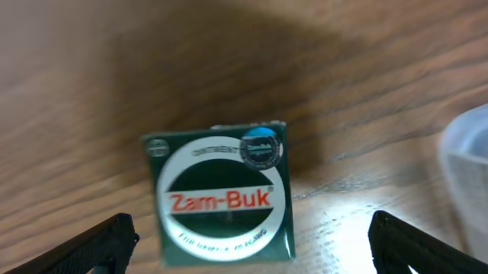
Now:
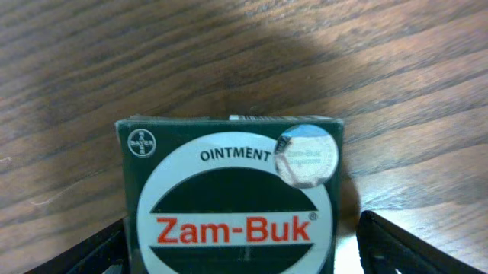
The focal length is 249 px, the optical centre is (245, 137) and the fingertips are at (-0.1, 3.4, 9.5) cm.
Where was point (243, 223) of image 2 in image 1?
[224, 195]
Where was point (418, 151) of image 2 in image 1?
[360, 145]
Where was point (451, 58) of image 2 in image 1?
[379, 76]
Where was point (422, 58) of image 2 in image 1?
[355, 77]
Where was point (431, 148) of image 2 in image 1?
[370, 143]
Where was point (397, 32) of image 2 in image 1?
[334, 59]
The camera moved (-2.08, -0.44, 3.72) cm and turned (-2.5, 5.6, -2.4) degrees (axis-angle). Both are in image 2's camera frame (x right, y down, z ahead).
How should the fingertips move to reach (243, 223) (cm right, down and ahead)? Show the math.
Same point in image 1: (224, 195)
Lens distortion: small
With the camera's turn undone = (224, 195) rotated by (2.5, -5.6, 2.4) degrees = (197, 183)
Parallax in x = 197 − 243 = -46 px
Pixels from centre = 197 − 245 = -48 px
Depth = (focal length × move right − pixels from centre × move ahead) ÷ parallax = (249 × (-2.08) − (-48) × 3.72) ÷ (-46) = (-517.92 − (-178.56)) ÷ (-46) = -339.36 ÷ (-46) = 7.4 cm
Right of the camera = (x − centre x) × depth ÷ focal length = (243 − 245) × 7.4 ÷ 249 = -0.1 cm
Down from the camera = (y − centre y) × depth ÷ focal length = (223 − 137) × 7.4 ÷ 249 = 2.6 cm
Offset = (right, down, depth) − fingertips = (-0.1, 2.6, 7.4) − (-0.1, 3.4, 9.5) = (0.0, -0.8, -2.1) cm
Between the fingers? maybe
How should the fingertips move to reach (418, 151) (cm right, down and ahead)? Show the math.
Same point in image 1: (360, 145)
Lens distortion: small
With the camera's turn undone = (360, 145) rotated by (2.5, -5.6, 2.4) degrees = (331, 138)
Parallax in x = 331 − 418 = -87 px
Pixels from centre = 331 − 245 = 86 px
Depth = (focal length × move right − pixels from centre × move ahead) ÷ parallax = (249 × (-2.08) − 86 × 3.72) ÷ (-87) = (-517.92 − 319.92) ÷ (-87) = -837.84 ÷ (-87) = 9.6 cm
Right of the camera = (x − centre x) × depth ÷ focal length = (418 − 245) × 9.6 ÷ 249 = 6.7 cm
Down from the camera = (y − centre y) × depth ÷ focal length = (151 − 137) × 9.6 ÷ 249 = 0.5 cm
Offset = (right, down, depth) − fingertips = (6.7, 0.5, 9.6) − (-0.1, 3.4, 9.5) = (6.8, -2.9, 0.1) cm
Between the fingers? no
